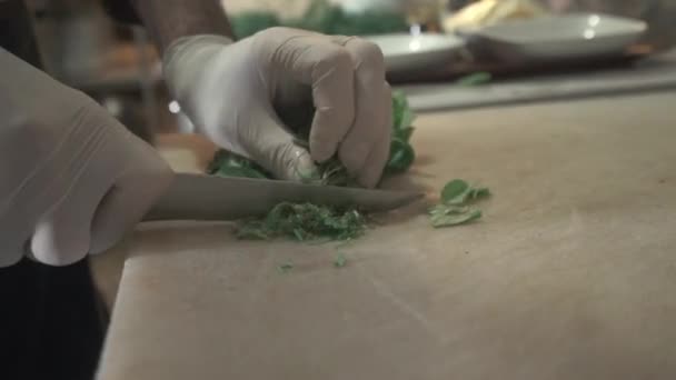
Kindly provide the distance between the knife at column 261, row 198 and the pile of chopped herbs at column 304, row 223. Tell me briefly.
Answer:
Approximately 37 mm.
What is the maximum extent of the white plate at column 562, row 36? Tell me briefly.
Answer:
Approximately 208 mm.
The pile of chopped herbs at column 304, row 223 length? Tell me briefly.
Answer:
I'd say 86 mm.
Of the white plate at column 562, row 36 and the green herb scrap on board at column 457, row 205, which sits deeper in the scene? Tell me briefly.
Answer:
The white plate is deeper.
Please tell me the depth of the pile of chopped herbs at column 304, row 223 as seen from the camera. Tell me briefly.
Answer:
About 771 mm from the camera.
